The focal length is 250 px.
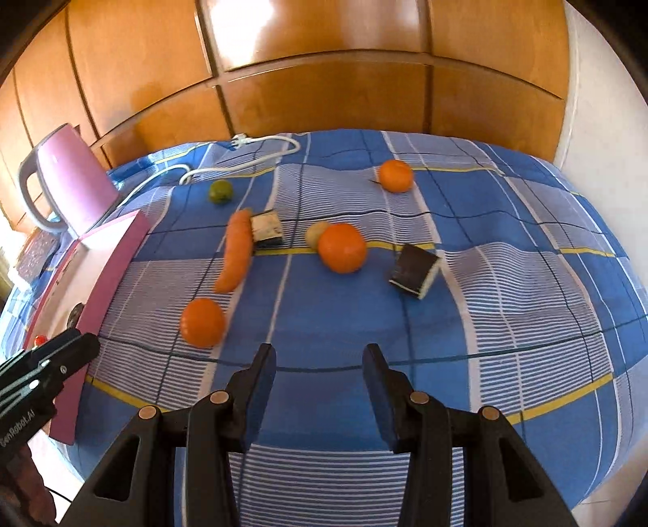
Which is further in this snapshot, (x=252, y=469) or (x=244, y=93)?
(x=244, y=93)

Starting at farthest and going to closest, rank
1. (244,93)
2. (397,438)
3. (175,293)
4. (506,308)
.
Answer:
(244,93) → (175,293) → (506,308) → (397,438)

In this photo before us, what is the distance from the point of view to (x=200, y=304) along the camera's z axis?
15.9 centimetres

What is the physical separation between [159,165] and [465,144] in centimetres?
62.9

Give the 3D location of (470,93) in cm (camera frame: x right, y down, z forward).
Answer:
(29.5, -36.7, 30.9)

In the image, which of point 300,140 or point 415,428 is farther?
point 300,140

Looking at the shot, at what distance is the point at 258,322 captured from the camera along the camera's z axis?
177mm

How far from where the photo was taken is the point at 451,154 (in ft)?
1.04

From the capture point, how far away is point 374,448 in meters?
0.11

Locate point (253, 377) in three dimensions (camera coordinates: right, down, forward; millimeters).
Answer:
(-25, 36, 88)

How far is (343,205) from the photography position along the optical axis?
255 millimetres

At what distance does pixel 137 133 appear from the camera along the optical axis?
38.8 centimetres

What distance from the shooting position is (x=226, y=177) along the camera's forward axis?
32.4 cm

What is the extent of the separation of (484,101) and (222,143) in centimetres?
54.4

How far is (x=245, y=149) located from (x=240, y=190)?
0.13m

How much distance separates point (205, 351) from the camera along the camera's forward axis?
6.43 inches

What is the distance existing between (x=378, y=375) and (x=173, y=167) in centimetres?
52.6
